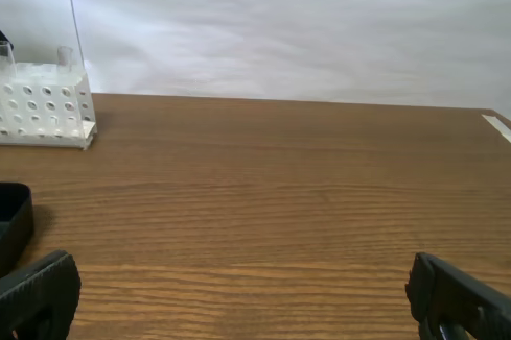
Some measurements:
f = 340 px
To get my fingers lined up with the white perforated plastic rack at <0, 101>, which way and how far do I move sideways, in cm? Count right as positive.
-31.0
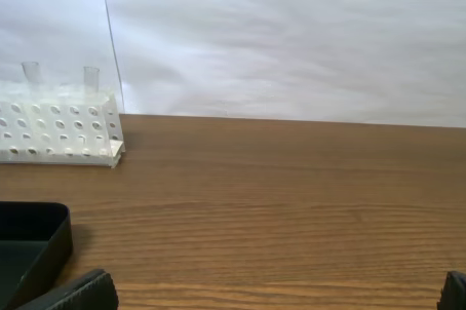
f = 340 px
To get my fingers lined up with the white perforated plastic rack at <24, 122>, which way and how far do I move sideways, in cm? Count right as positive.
-32.8
